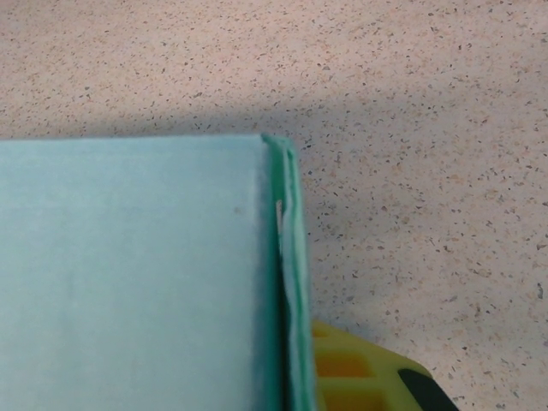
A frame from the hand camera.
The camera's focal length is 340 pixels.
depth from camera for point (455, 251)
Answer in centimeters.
18.4 centimeters
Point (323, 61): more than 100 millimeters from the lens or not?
yes
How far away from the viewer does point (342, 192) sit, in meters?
0.210 meters
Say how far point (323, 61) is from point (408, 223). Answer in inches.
5.5 inches
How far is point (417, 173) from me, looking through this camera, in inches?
8.1 inches
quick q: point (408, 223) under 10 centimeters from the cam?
no
